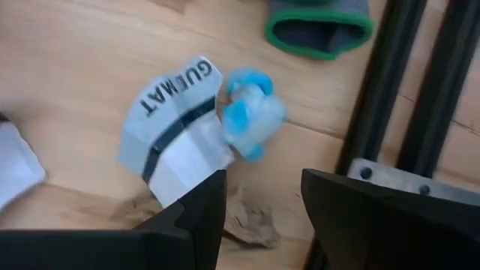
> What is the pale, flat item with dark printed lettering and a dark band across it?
It looks like a piece of packaging or a wrapper.
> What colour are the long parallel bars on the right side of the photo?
The long parallel bars are black.
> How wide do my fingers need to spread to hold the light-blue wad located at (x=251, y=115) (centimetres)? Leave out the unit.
4.3
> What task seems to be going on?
Possibly picking up items from a cluttered wooden surface
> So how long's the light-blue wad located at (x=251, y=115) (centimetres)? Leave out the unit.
6.1
